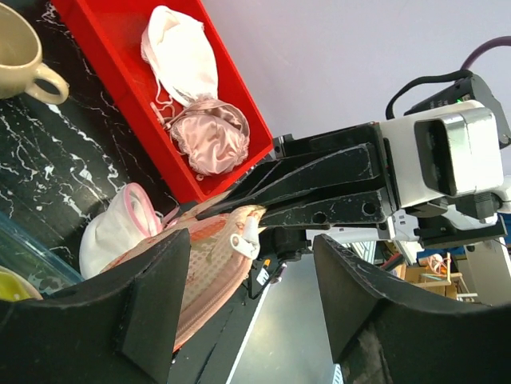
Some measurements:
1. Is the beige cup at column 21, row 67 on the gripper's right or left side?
left
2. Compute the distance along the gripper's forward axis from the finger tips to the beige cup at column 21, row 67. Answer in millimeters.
253
